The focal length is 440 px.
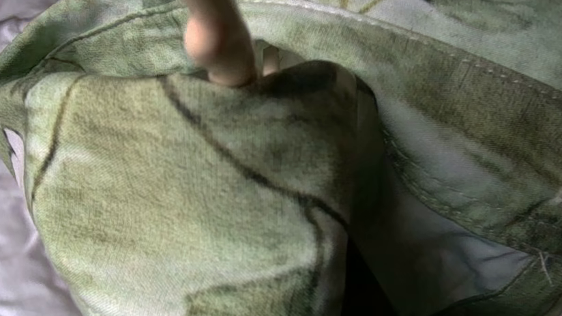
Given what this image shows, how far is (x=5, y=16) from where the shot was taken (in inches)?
29.07

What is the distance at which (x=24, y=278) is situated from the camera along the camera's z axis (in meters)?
0.409

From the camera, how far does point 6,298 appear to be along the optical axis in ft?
1.276

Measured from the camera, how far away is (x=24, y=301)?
391mm
